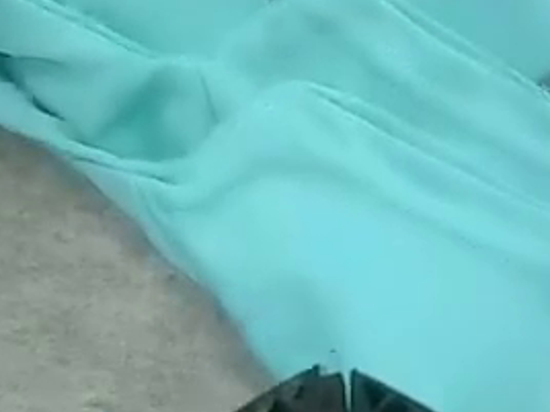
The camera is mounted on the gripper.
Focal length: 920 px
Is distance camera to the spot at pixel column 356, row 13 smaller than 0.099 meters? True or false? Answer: False.
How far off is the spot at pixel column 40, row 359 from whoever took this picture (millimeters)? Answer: 241 millimeters.
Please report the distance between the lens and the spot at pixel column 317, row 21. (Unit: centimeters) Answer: 24 centimeters.
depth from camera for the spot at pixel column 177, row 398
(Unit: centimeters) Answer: 24 centimeters.
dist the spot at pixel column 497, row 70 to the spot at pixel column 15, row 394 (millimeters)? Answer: 147 millimeters.
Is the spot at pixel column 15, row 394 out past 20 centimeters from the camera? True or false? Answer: True.
